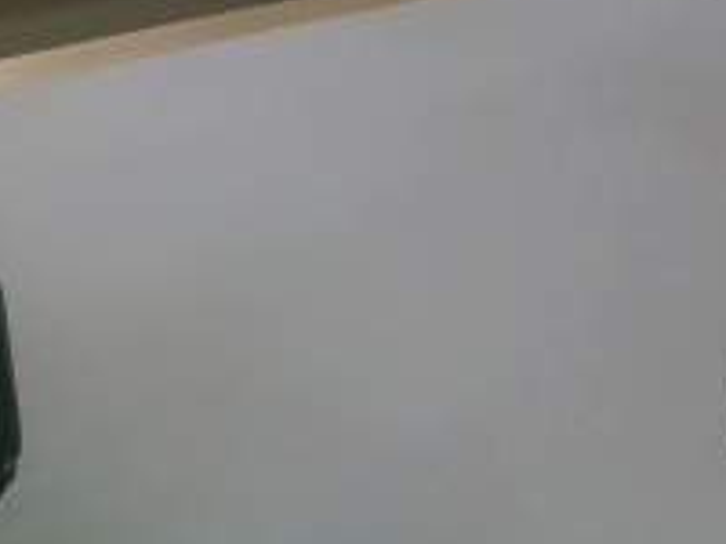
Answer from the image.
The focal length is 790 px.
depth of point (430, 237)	311 millimetres.
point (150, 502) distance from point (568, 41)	393 millimetres.
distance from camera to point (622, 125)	398 millimetres.
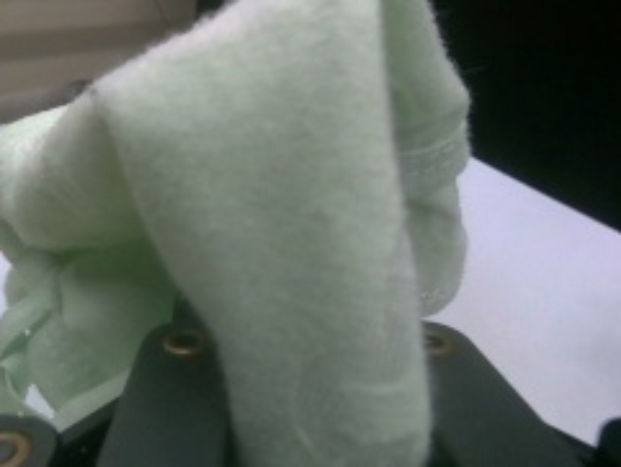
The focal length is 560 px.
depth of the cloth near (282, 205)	66 millimetres.
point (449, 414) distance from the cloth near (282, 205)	31 millimetres.
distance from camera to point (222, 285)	69 millimetres.
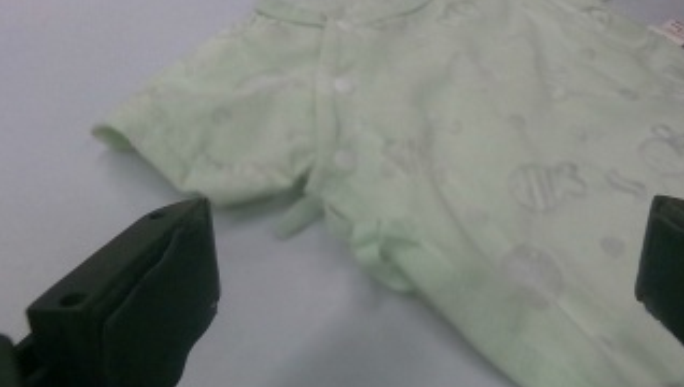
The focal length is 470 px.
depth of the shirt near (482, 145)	188 millimetres.
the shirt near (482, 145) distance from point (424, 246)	57 millimetres.
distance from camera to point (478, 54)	226 millimetres.
